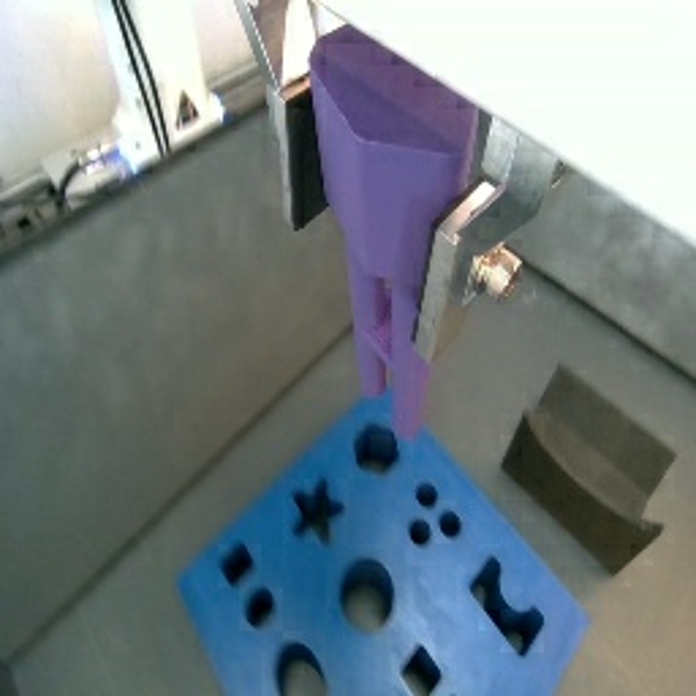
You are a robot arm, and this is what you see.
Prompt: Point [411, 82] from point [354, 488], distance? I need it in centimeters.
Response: 28.3

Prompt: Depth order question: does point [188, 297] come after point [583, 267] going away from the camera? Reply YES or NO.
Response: NO.

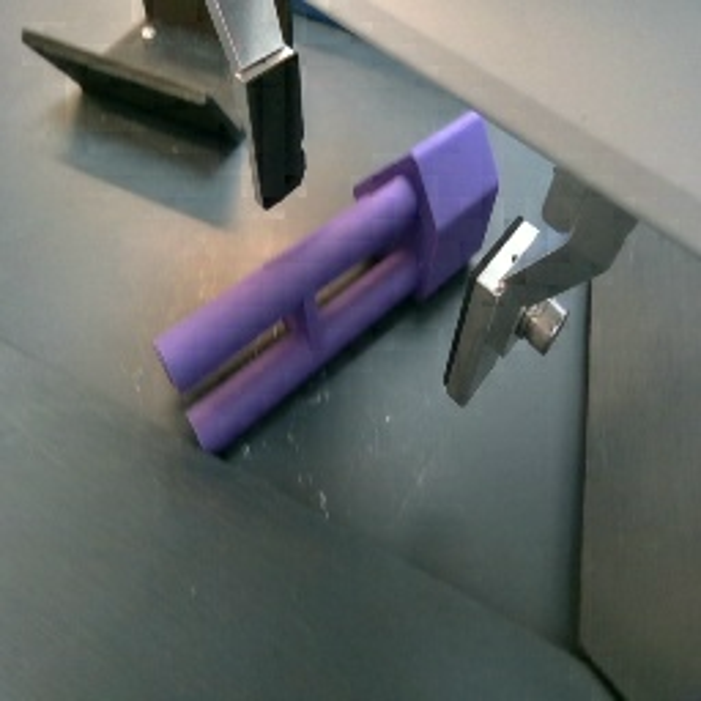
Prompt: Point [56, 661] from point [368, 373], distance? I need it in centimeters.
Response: 13.2

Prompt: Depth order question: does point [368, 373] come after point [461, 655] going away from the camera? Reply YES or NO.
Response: YES.

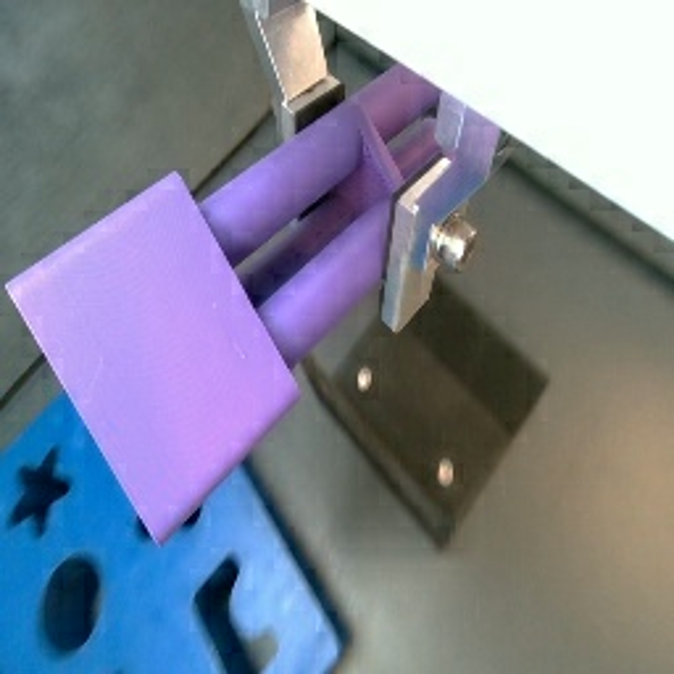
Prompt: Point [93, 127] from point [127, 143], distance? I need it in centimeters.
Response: 2.8

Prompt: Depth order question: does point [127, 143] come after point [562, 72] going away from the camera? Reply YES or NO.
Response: YES.

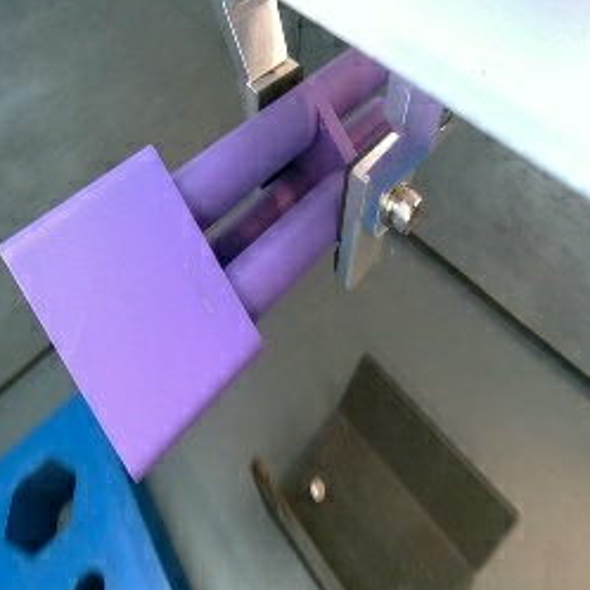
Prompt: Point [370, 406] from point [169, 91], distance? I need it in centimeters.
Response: 29.1

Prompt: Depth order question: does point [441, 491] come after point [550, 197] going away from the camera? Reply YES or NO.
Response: NO.

